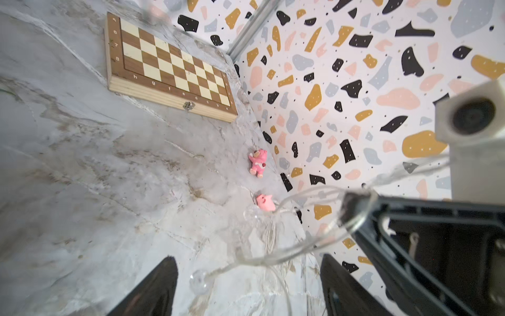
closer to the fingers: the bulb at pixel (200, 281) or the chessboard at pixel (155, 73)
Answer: the bulb
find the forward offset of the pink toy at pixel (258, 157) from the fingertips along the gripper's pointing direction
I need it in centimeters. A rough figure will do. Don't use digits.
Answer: thirty-two centimetres
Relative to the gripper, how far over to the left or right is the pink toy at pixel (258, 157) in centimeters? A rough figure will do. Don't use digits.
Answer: right: two centimetres
